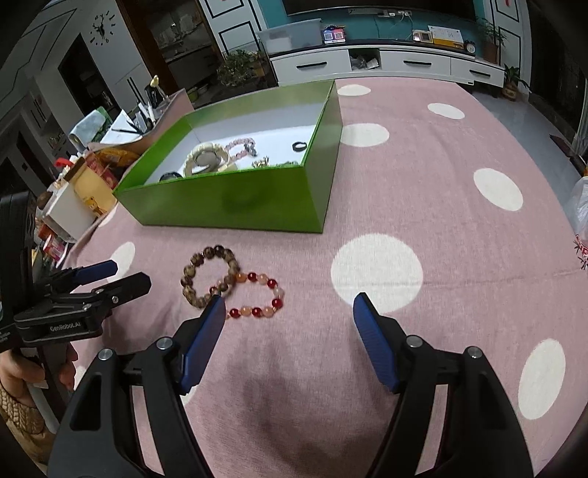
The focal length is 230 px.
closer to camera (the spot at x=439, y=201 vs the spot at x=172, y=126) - the spot at x=439, y=201
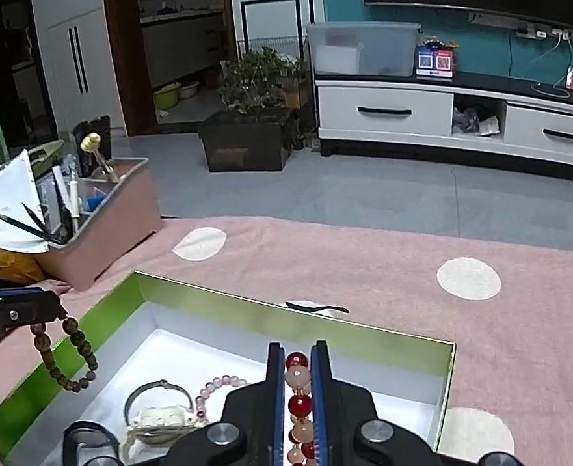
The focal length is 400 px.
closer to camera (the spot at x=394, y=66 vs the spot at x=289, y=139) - the spot at x=394, y=66
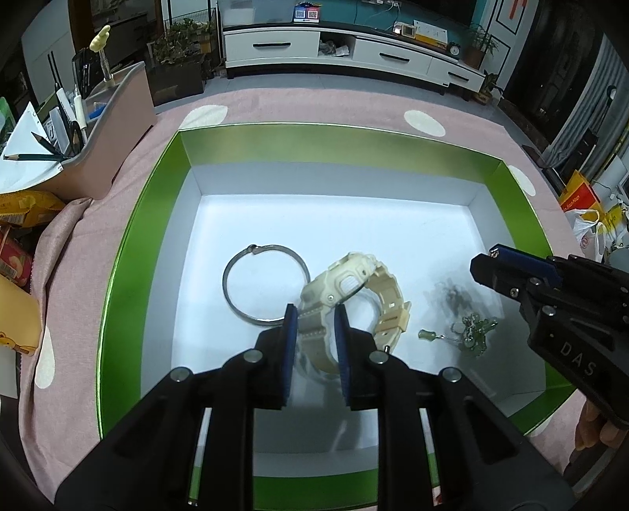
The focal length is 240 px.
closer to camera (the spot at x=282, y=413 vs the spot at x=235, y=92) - the spot at x=282, y=413
